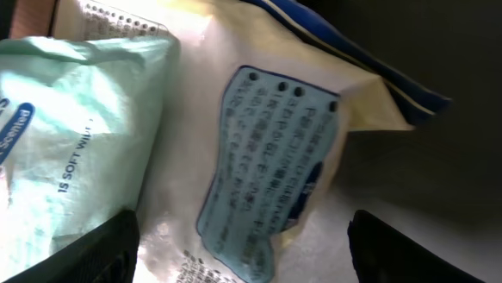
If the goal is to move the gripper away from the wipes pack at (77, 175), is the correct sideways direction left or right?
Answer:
right
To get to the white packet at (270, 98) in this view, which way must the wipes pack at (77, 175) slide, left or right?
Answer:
right
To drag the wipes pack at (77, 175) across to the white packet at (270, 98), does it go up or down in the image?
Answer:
up
